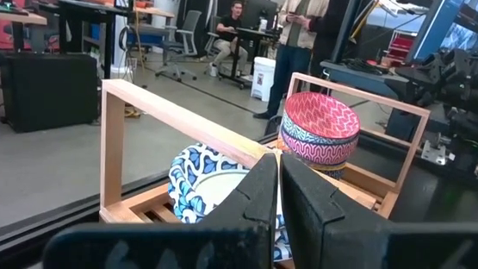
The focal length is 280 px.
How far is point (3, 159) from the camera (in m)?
1.738
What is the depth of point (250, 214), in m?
0.061
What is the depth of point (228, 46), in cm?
482.0
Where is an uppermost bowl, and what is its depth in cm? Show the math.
Position in the image: (318, 113)
Edge pixels: (285, 105), (359, 126)
Size in pixels = √((359 - 285)² + (126 - 105)²) = 77 px
Real size ≈ 12.1 cm
Distance = focal length · real size / size in pixels = 280 · 12.1 / 77 = 44.0 cm
